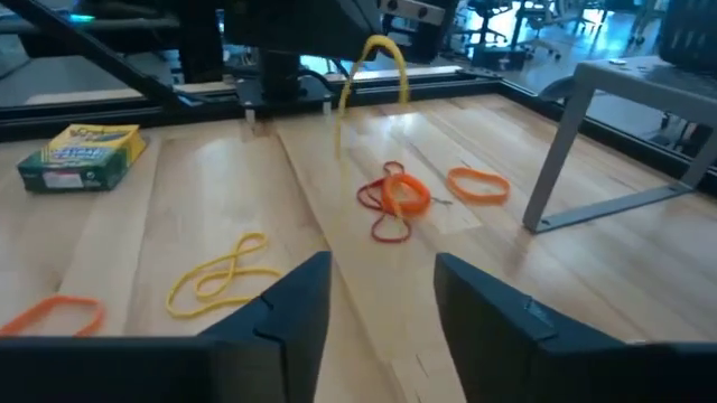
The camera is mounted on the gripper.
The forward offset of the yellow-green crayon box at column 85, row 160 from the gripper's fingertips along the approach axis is 0.24 m.
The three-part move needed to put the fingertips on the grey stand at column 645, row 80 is 0.15 m to the right, 0.05 m up and 0.12 m forward.
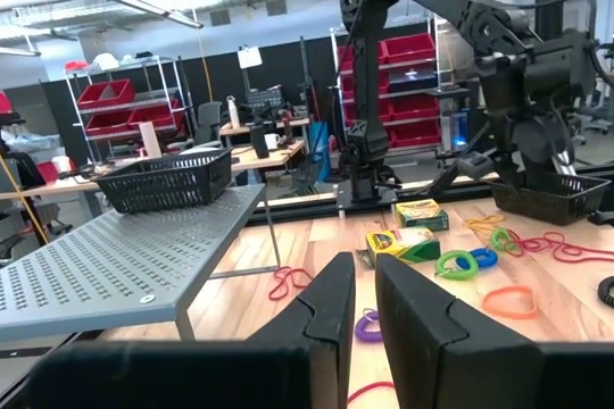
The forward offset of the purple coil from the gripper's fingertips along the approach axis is 0.22 m.
